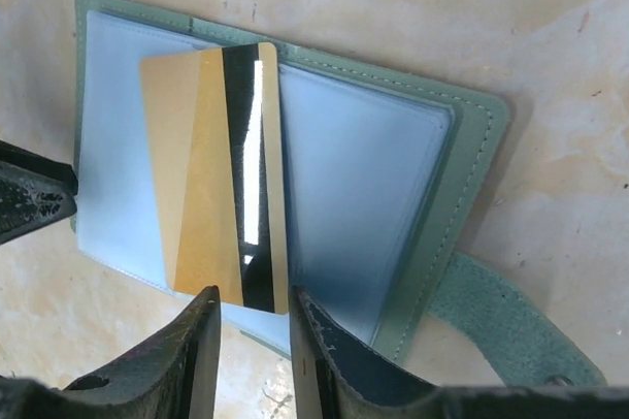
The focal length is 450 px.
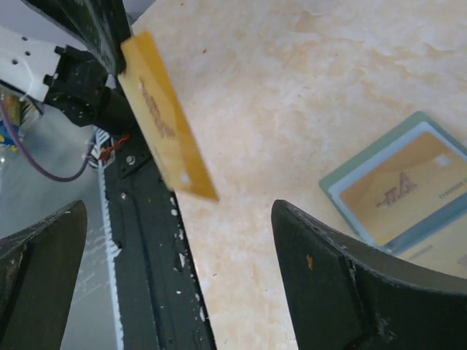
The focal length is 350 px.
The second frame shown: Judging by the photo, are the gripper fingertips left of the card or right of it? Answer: left
